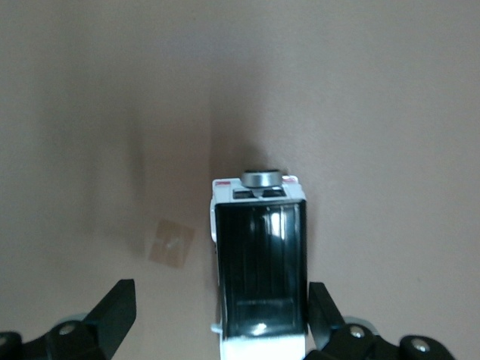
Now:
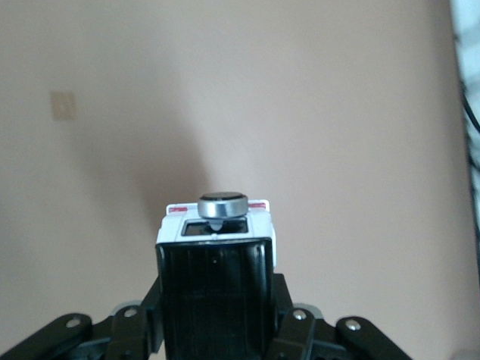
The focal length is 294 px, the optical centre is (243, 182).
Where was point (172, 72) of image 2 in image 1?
[352, 249]
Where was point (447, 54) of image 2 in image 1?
out of view
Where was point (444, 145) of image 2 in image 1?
out of view
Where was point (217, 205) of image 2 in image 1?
moved
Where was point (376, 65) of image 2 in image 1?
out of view
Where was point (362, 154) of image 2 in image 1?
out of view
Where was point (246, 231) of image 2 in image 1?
moved
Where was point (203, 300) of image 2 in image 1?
moved
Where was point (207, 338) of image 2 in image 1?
moved
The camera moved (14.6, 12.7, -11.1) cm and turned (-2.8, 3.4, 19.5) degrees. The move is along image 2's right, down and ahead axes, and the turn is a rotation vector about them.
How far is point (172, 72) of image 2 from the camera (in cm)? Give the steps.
Same point in image 1: (352, 249)
Lens distortion: small
Corrected for the turn = (352, 249) rotated by (2.8, -3.4, -19.5) degrees = (345, 197)
Disparity in x = 345 - 172 = 173 px
Pixels from centre = 345 - 243 = 102 px
Depth = (focal length * move right - pixels from centre * move ahead) / disparity = (294 * 14.6 - 102 * (-11.1)) / 173 = (4292.4 - (-1132.2)) / 173 = 5424.6 / 173 = 31.4 cm
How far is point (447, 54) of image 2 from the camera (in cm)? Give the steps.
Same point in image 1: out of view, so can't triangulate
Depth ≈ 35.4 cm
